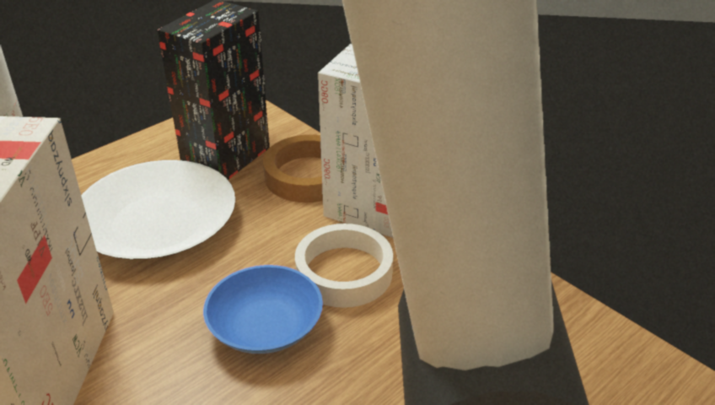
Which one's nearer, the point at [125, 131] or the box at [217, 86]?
The box at [217, 86]
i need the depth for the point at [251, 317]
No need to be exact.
696 millimetres
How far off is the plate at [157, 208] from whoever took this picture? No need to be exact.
824 millimetres
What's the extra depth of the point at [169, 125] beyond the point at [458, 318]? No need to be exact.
616 millimetres
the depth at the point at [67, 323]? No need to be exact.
607 millimetres
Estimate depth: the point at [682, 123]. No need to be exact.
2363 millimetres
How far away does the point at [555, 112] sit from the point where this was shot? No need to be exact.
2417 millimetres
